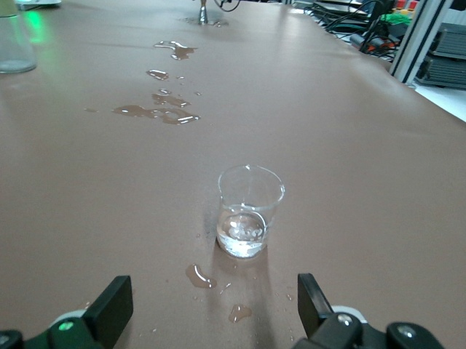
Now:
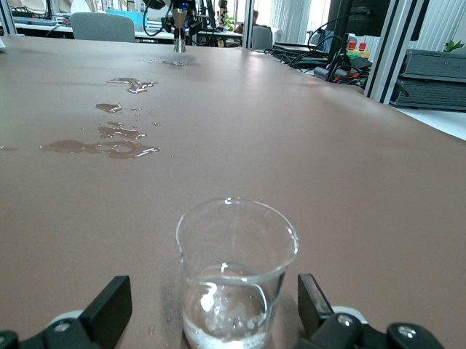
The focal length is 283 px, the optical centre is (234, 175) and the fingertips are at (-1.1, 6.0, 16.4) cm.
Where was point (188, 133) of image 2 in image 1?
[223, 103]
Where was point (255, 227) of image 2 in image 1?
[262, 183]
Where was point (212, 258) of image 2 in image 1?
[235, 200]
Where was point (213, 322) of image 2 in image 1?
[234, 231]
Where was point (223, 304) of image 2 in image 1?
[241, 227]
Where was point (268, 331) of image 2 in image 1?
[264, 242]
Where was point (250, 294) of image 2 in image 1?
[257, 223]
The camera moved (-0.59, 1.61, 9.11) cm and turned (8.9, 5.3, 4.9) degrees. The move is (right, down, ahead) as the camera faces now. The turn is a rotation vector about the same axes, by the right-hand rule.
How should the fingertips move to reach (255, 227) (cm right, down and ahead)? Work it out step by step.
Same point in image 1: (262, 183)
Lens distortion: small, but there's too little parallax to triangulate reliably
Estimated depth ≈ 22.1 cm
Right of the camera = (x - centre x) * depth / focal length = (255 - 234) * 22.1 / 283 = 1.6 cm
Down from the camera = (y - centre y) * depth / focal length = (227 - 175) * 22.1 / 283 = 4.1 cm
Offset = (right, down, depth) - fingertips = (1.6, 4.1, 22.1) - (-1.1, 6.0, 16.4) = (2.7, -1.9, 5.7) cm
If I closed now, would that point be between the fingertips? no
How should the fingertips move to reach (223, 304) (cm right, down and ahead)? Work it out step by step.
Same point in image 1: (241, 227)
Lens distortion: small
With the camera's turn undone = (241, 227) rotated by (-8.9, -5.3, -4.9) degrees = (221, 275)
Shift in y = 275 - 304 = -29 px
Pixels from centre = 275 - 175 = 100 px
Depth = (focal length * move down - pixels from centre * move ahead) / shift = (283 * 1.61 - 100 * 9.11) / (-29) = (455.63 - 911) / (-29) = -455.37 / (-29) = 15.7 cm
Right of the camera = (x - centre x) * depth / focal length = (223 - 234) * 15.7 / 283 = -0.6 cm
Down from the camera = (y - centre y) * depth / focal length = (304 - 175) * 15.7 / 283 = 7.2 cm
Offset = (right, down, depth) - fingertips = (-0.6, 7.2, 15.7) - (-1.1, 6.0, 16.4) = (0.5, 1.2, -0.7) cm
If I closed now, would that point be between the fingertips? maybe
